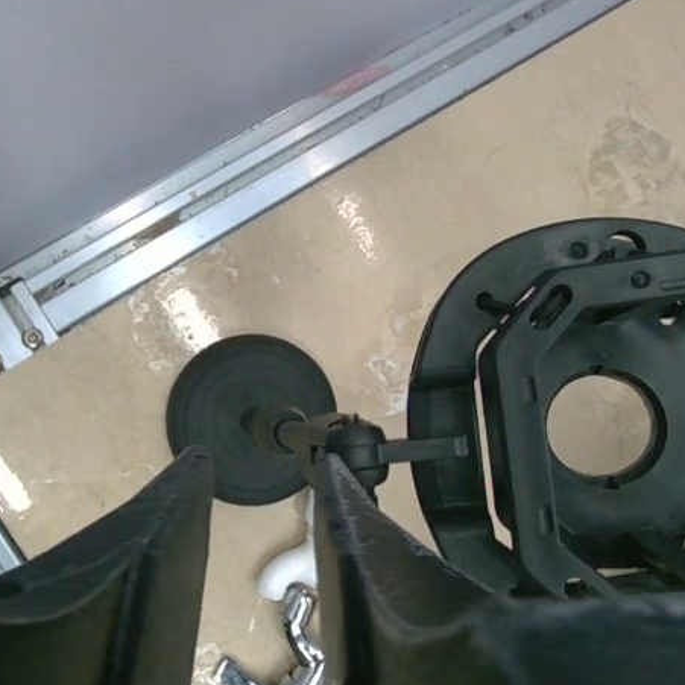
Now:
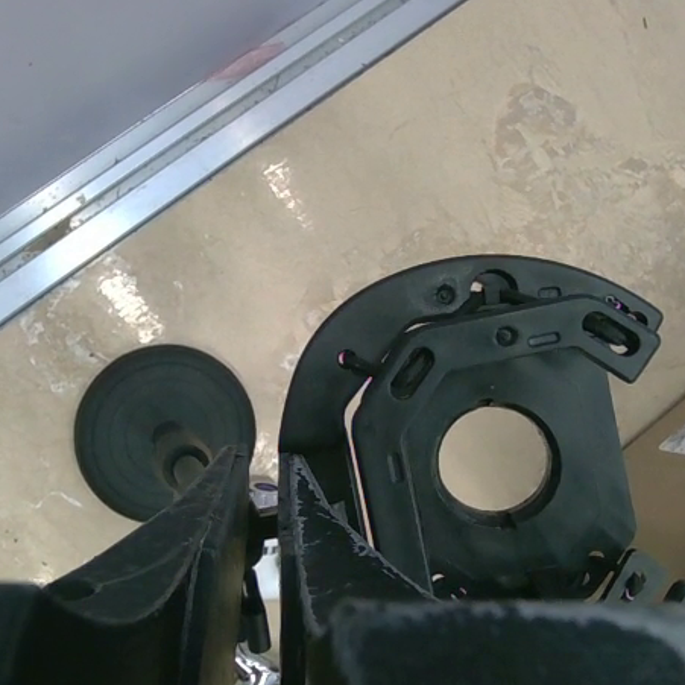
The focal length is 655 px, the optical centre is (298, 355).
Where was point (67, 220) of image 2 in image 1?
[177, 213]
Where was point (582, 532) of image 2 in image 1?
[683, 498]
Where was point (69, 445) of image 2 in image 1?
[160, 420]
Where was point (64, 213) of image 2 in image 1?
[175, 206]
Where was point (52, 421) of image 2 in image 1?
[147, 396]
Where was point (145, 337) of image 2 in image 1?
[240, 326]
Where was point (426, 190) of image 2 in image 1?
[517, 211]
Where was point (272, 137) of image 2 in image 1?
[374, 151]
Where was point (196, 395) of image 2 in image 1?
[284, 385]
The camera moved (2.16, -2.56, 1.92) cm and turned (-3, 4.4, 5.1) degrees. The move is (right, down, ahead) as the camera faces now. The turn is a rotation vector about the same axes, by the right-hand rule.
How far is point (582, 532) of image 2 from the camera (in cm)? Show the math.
Same point in image 1: (683, 498)
Lens distortion: small
Without the rotation = (683, 498) rotated by (3, -4.4, -5.1) degrees = (624, 427)
Shift in y = 427 - 532 = -105 px
Pixels from centre = 427 - 355 = 72 px
Depth = (focal length × move down - pixels from centre × move ahead) / shift = (655 × (-2.56) - 72 × 1.92) / (-105) = (-1676.8 - 138.24) / (-105) = -1815.04 / (-105) = 17.3 cm
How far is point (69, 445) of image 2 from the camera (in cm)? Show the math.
Same point in image 1: (160, 420)
Lens distortion: small
Without the rotation = (160, 420) rotated by (3, -4.4, -5.1) degrees = (112, 401)
Shift in y = 401 - 445 = -44 px
Pixels from centre = 401 - 355 = 46 px
Depth = (focal length × move down - pixels from centre × move ahead) / shift = (655 × (-2.56) - 46 × 1.92) / (-44) = (-1676.8 - 88.32) / (-44) = -1765.12 / (-44) = 40.1 cm
